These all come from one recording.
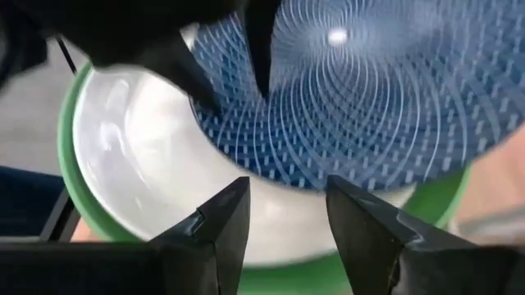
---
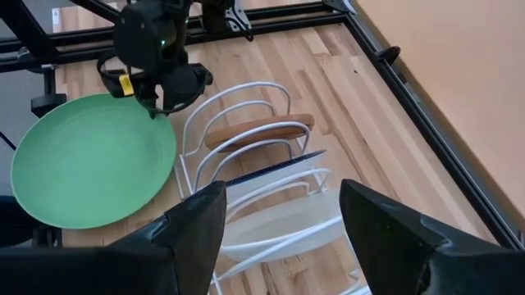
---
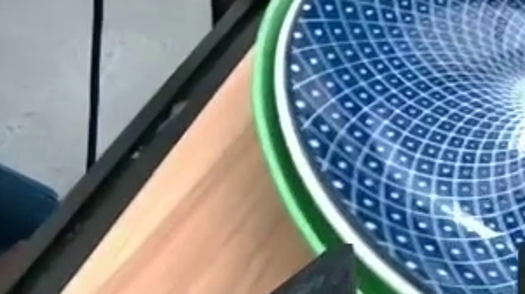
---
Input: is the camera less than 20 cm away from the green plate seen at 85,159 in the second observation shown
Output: Nope.
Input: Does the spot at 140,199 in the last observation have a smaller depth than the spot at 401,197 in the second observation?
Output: Yep.
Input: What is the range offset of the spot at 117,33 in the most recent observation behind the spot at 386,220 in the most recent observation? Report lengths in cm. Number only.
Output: 106.3
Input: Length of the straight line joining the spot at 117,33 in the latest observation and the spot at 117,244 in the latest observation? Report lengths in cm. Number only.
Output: 110.2
